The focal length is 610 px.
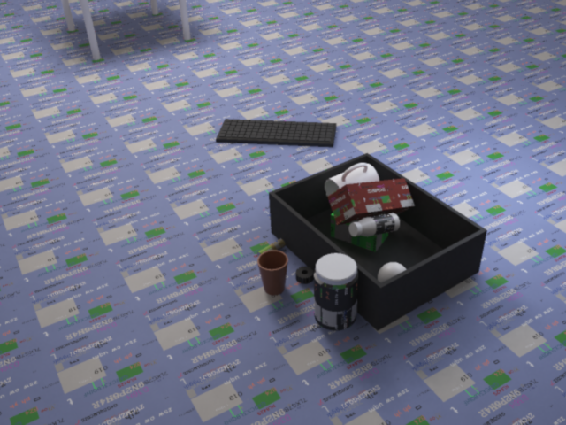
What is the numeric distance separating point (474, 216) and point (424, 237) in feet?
0.54

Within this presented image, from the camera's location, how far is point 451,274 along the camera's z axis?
1304 millimetres

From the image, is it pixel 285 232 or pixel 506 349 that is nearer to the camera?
pixel 506 349

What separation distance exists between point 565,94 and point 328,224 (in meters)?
1.10

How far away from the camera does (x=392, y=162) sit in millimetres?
1755

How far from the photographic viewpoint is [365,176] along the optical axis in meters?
1.46

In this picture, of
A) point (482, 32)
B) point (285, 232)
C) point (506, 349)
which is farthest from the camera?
point (482, 32)

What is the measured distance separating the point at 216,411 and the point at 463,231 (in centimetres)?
65.4

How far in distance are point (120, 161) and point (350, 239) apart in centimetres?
75.7

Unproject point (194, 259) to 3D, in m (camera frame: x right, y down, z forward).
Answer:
(-0.207, 0.110, 1.446)

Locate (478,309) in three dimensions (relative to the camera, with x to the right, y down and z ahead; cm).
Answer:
(41.0, 20.4, 127.8)

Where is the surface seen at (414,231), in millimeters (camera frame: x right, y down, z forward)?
(321, 47, 1492)

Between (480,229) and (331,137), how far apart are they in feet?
2.20

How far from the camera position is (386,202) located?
138.8 cm

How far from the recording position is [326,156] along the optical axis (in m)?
1.79

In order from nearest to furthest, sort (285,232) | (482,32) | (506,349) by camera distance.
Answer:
(506,349)
(285,232)
(482,32)

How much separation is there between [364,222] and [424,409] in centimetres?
42.0

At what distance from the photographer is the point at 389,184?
141.5 centimetres

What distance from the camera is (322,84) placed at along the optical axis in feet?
7.18

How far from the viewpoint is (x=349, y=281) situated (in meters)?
1.18

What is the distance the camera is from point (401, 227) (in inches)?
59.25
